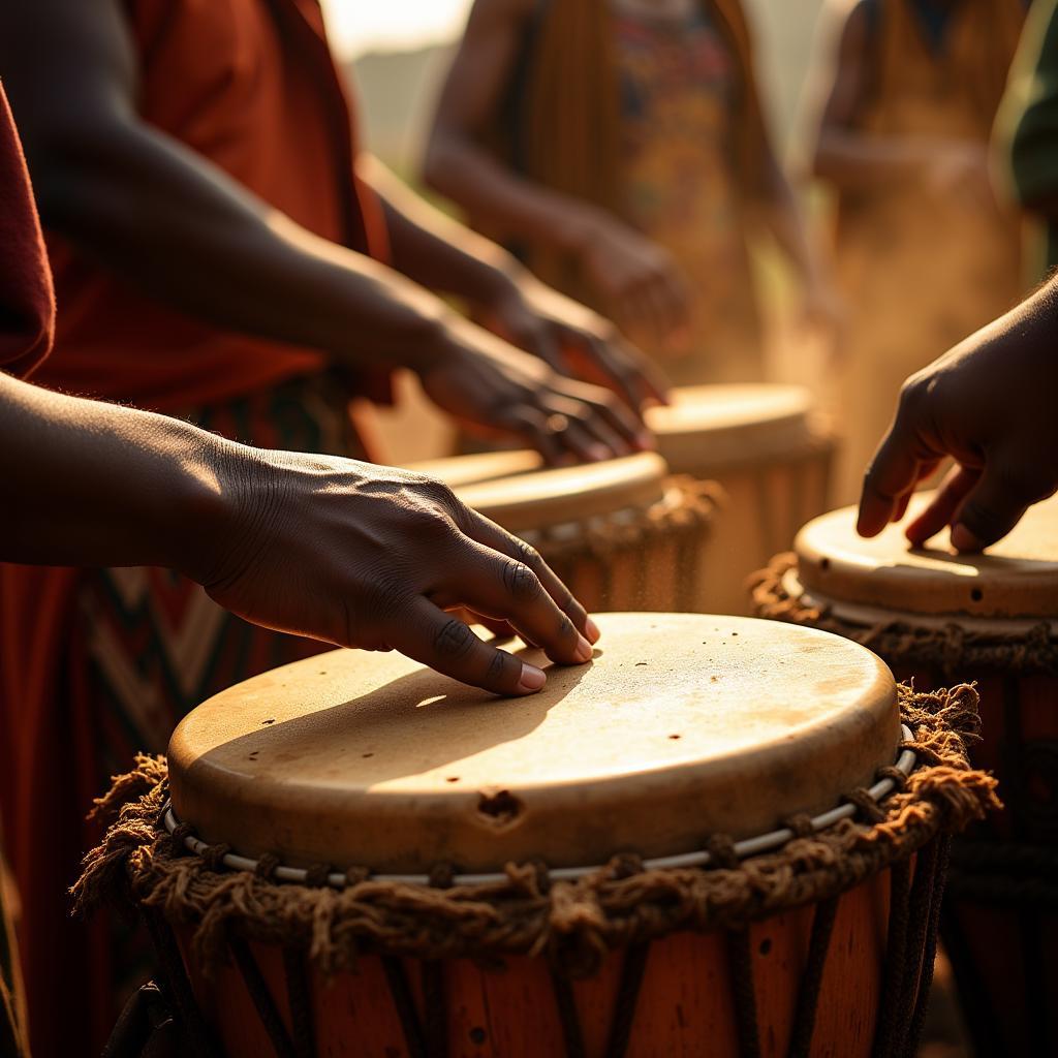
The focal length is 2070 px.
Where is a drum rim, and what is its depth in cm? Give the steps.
Location: (569, 875)
Edges: (193, 853), (913, 769)
Apparent size = sqrt((913 - 193)^2 + (853 - 769)^2) = 725 px
Actual size ≈ 35.1 cm
Depth = focal length * actual size / apparent size = 2070 * 35.1 / 725 = 100.2 cm
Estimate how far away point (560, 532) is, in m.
1.453
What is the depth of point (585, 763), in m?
0.991
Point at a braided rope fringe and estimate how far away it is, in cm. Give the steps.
Location: (529, 888)
Edges: (79, 907), (993, 805)
Apparent size = sqrt((993 - 79)^2 + (907 - 805)^2) = 920 px
Actual size ≈ 43.8 cm
Depth = focal length * actual size / apparent size = 2070 * 43.8 / 920 = 98.5 cm
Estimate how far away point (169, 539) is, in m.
1.034
